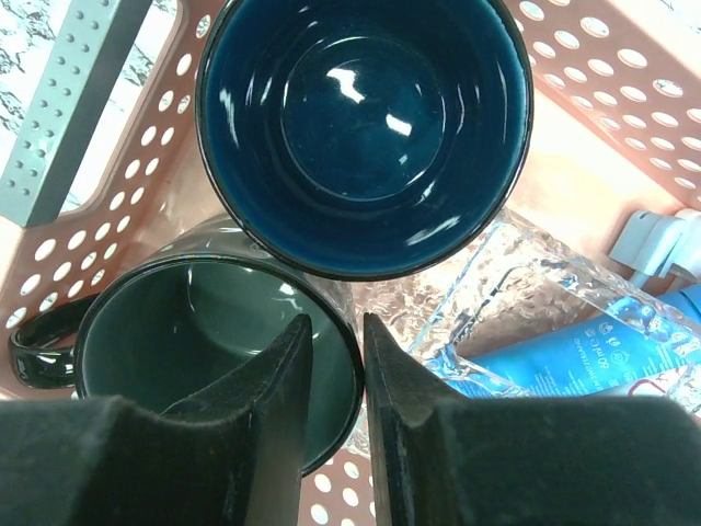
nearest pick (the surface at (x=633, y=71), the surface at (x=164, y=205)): The surface at (x=633, y=71).
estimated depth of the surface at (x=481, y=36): 11.3 centimetres.
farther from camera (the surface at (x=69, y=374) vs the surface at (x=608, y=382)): The surface at (x=608, y=382).
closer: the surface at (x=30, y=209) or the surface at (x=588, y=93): The surface at (x=30, y=209).
